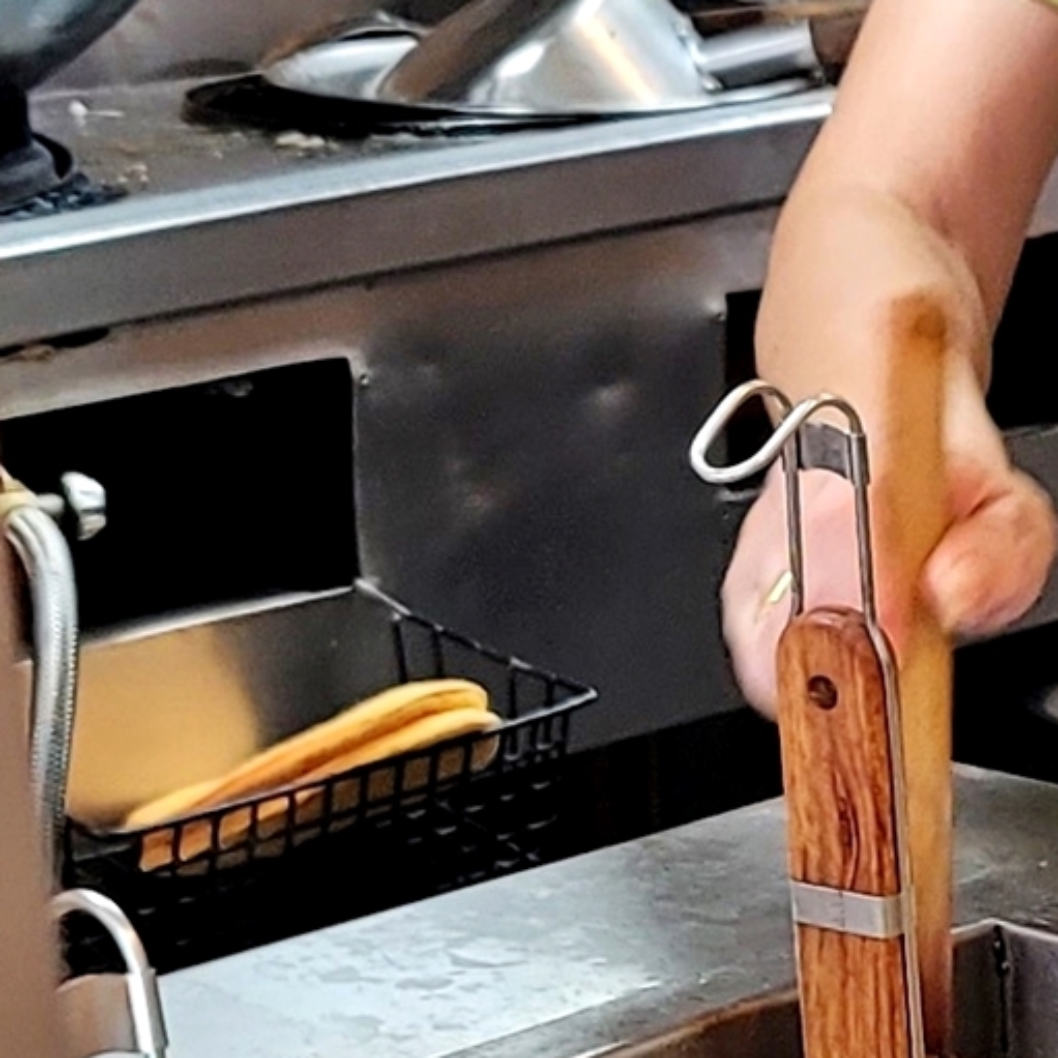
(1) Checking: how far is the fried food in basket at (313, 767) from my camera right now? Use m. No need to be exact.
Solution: 1.84 m
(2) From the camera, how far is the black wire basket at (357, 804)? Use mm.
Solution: 1859 mm
